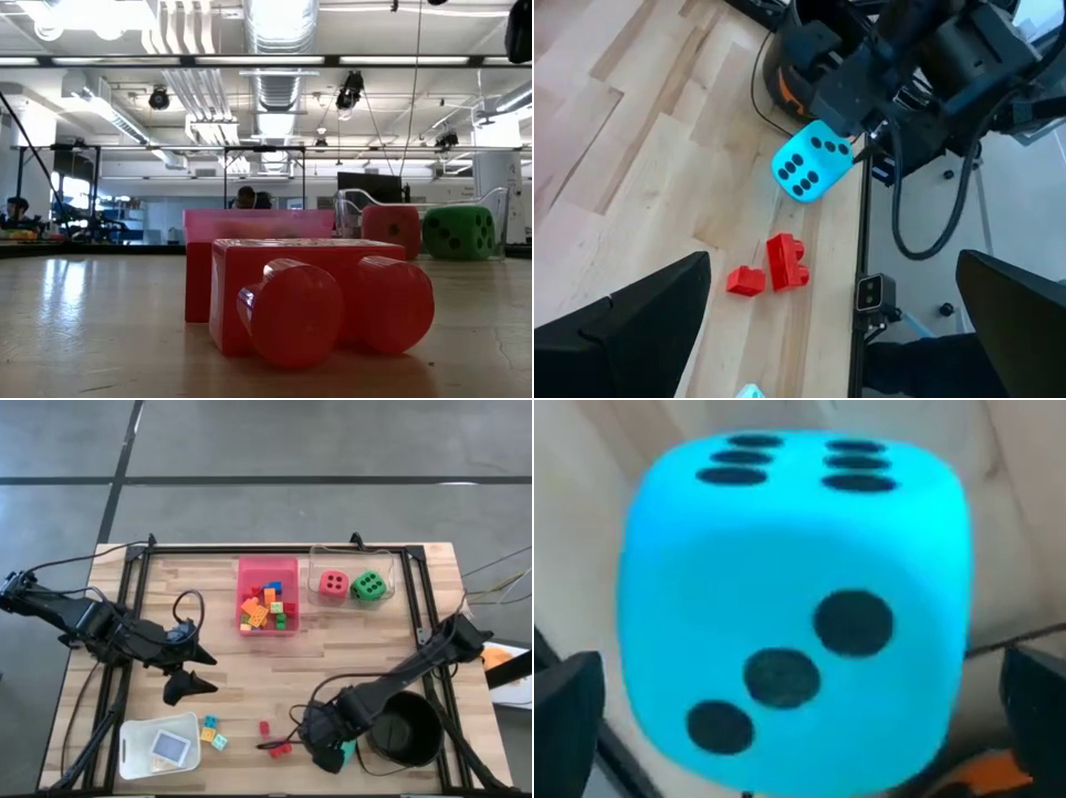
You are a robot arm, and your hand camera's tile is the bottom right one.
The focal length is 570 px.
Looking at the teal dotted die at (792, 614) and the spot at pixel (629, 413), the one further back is the spot at pixel (629, 413).
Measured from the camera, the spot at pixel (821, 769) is 143 millimeters away.
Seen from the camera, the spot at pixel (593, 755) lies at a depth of 98 millimeters.
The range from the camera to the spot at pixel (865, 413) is 181 millimeters.
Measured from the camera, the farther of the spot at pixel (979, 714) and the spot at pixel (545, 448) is the spot at pixel (979, 714).
